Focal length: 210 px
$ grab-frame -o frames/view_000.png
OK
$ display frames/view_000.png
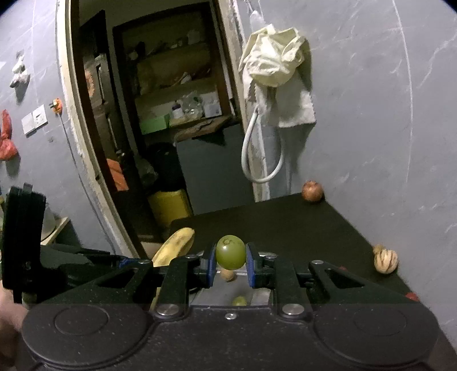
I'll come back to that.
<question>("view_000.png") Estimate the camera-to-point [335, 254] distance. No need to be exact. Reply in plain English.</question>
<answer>Estimated at 0.4m.</answer>
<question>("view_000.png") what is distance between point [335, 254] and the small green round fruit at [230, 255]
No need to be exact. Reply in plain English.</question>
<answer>About 0.4m apart.</answer>
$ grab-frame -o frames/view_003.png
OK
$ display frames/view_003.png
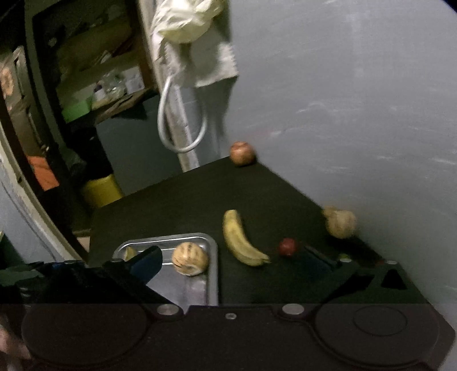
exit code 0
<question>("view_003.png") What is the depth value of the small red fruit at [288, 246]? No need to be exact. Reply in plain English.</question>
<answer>0.3m from the camera.</answer>
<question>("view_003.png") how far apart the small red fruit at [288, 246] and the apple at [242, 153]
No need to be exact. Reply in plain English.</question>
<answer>I'd say 0.3m.</answer>
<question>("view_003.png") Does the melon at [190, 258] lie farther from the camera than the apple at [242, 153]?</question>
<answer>No.</answer>
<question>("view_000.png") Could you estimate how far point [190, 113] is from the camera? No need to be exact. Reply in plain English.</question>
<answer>Maybe 2.0m.</answer>
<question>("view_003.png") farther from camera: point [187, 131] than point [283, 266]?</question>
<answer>Yes.</answer>
